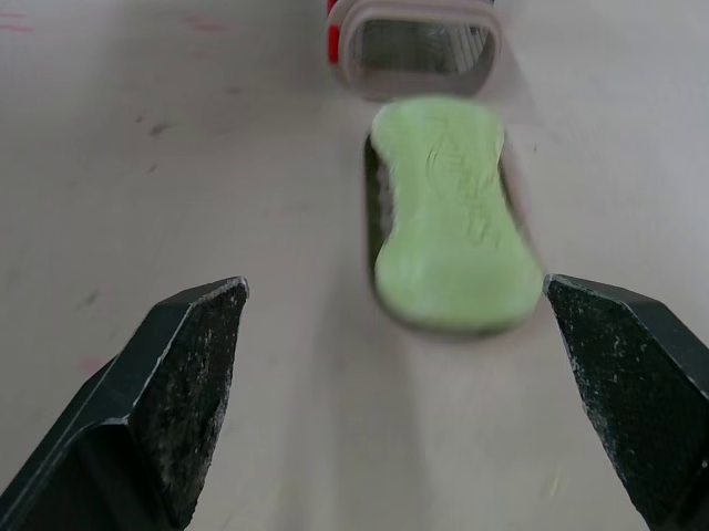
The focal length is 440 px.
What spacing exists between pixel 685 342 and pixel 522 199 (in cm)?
12.3

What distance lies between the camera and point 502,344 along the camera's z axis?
14.3 centimetres

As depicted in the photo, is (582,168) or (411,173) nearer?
(411,173)

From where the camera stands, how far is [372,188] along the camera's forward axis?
177 millimetres

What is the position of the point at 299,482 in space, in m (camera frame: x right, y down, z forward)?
(-0.016, 0.059, 0.115)

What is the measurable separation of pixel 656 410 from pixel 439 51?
206 mm

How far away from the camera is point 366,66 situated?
211 millimetres

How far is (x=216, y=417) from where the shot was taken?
80 mm

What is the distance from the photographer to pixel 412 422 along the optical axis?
12.7 centimetres

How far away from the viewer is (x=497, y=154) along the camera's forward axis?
164 mm

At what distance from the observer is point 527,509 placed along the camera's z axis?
113 millimetres

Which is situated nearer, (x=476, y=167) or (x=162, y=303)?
(x=162, y=303)

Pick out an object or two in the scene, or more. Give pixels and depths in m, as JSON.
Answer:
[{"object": "shallow grey tray", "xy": [371, 211], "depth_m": 0.170}]

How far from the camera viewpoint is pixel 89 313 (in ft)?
0.443

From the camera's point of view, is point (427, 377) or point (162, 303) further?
point (427, 377)

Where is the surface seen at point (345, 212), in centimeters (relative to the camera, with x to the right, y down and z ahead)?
(-0.5, -2.0, 16.9)

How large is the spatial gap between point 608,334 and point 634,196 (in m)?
0.140

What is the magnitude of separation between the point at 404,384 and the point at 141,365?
88mm
